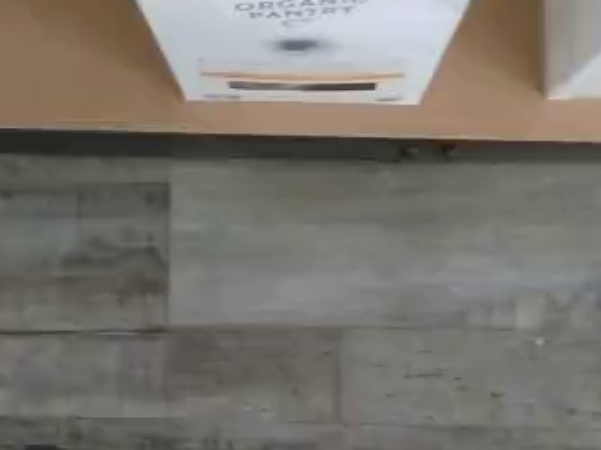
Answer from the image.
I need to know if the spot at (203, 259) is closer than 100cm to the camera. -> Yes
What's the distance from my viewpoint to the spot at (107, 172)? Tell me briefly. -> It's about 62.7cm away.
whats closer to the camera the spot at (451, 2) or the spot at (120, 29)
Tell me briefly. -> It's the spot at (451, 2).
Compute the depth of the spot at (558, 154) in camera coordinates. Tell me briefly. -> About 62.5cm.
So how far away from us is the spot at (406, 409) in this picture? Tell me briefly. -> I'd say 60.9cm.
